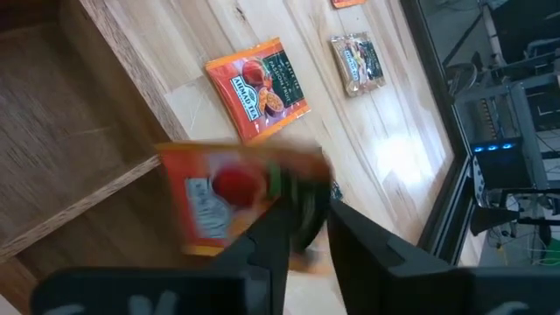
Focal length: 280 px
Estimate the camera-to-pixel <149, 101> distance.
0.12 meters or so.
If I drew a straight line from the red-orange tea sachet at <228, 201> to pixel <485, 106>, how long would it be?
Just about 3.99 meters.
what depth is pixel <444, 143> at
Roughly 0.46 meters.
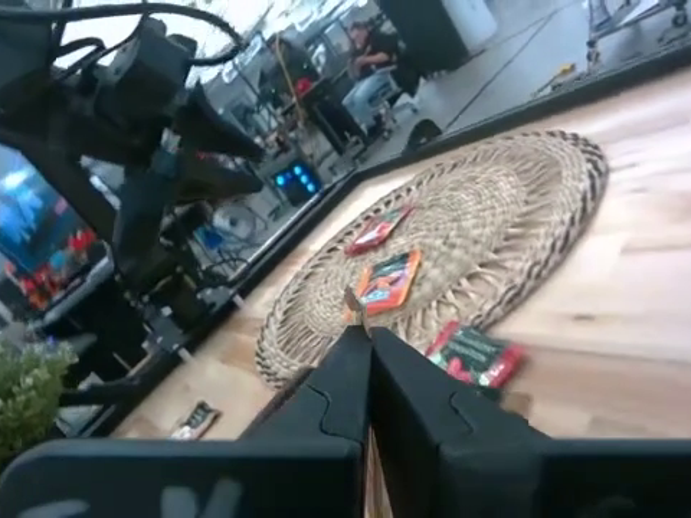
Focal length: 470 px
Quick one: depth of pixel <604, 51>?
I'd say 3.26 meters.
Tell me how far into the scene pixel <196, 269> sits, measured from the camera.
Close to 0.69 meters.
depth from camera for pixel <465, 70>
Roughly 5.26 meters.
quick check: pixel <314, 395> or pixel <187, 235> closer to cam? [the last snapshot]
Pixel <314, 395> is nearer the lens.
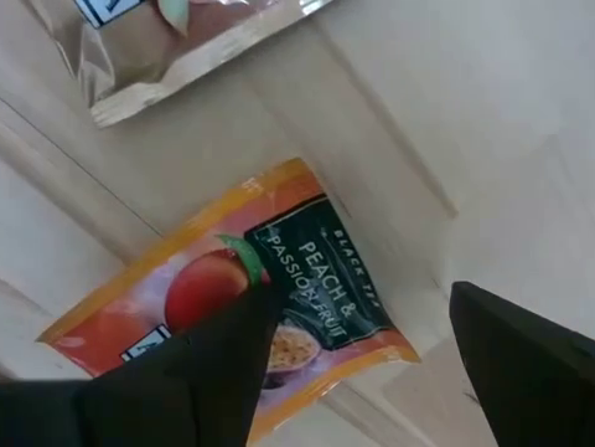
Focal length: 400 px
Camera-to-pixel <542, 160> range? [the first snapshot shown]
2.90 meters from the camera.
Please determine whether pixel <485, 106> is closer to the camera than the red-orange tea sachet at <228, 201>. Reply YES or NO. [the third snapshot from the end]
NO
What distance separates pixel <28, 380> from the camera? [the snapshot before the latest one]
That's 0.42 meters.
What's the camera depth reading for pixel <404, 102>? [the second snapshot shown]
Roughly 5.23 meters.
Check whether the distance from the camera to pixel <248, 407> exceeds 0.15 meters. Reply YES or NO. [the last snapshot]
NO
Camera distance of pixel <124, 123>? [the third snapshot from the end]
I'd say 0.15 meters.
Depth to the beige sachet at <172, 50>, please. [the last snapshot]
That's 0.07 meters.
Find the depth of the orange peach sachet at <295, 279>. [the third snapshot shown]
Estimated at 0.09 meters.
